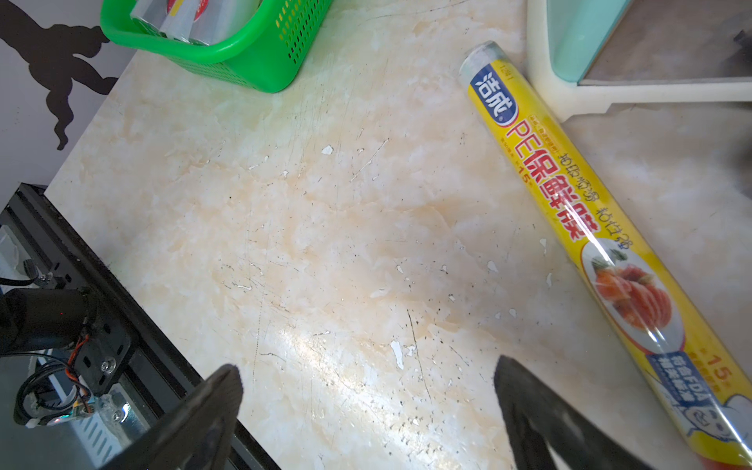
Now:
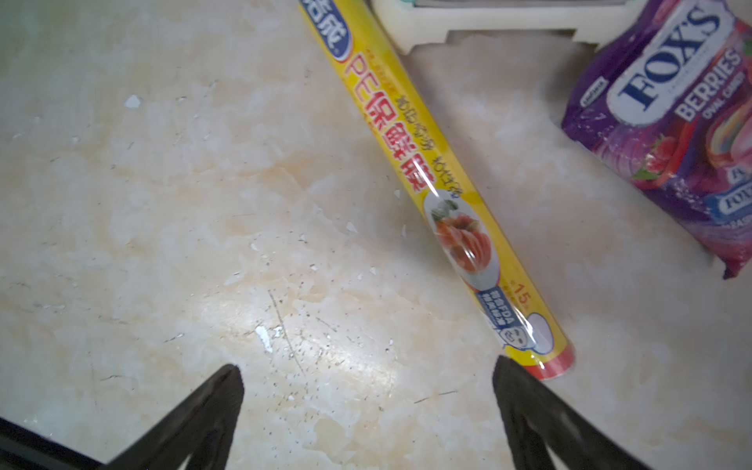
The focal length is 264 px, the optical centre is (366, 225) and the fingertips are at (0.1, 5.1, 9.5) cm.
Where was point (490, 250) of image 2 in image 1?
[671, 309]
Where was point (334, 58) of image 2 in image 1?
[497, 123]
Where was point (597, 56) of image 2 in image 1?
out of view
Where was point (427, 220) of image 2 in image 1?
[584, 268]
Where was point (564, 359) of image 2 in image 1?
out of view
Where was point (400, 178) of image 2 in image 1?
[554, 225]
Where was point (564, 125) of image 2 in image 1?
out of view
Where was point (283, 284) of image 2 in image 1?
[421, 307]
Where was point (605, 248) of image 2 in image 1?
out of view
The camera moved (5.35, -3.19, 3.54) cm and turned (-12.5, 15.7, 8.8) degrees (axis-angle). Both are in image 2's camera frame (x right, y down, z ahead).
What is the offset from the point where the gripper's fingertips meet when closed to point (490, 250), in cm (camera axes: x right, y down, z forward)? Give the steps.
Same point in image 1: (671, 309)
Lens distortion: small
With the camera's turn undone = (671, 309) rotated by (12.5, -15.7, -8.8) degrees = (539, 206)
Parallax in x = 539 - 490 = 49 px
Pixels from centre = 539 - 366 = 173 px
Depth = (focal length * move right - pixels from centre * move ahead) / parallax = (264 * 5.35 - 173 * 3.54) / 49 = (1412.4 - 612.42) / 49 = 799.98 / 49 = 16.3 cm
Right of the camera: about 7.7 cm
Down from the camera: about 1.4 cm
Offset = (right, down, depth) - fingertips = (7.7, 1.4, 16.3) - (0.1, 5.1, 9.5) = (7.6, -3.7, 6.8) cm
Between the fingers? no
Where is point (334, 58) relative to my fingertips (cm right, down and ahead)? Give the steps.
Same point in image 1: (497, 123)
Lens distortion: small
With the camera's turn undone = (497, 123) rotated by (12.5, -15.7, -8.8) degrees = (404, 48)
Parallax in x = 404 - 334 = 70 px
Pixels from centre = 404 - 366 = 38 px
Depth = (focal length * move right - pixels from centre * move ahead) / parallax = (264 * 5.35 - 38 * 3.54) / 70 = (1412.4 - 134.52) / 70 = 1277.88 / 70 = 18.3 cm
Right of the camera: about -2.2 cm
Down from the camera: about -10.8 cm
Offset = (right, down, depth) - fingertips = (-2.2, -10.8, 18.3) - (0.1, 5.1, 9.5) = (-2.3, -15.9, 8.8) cm
Between the fingers? no
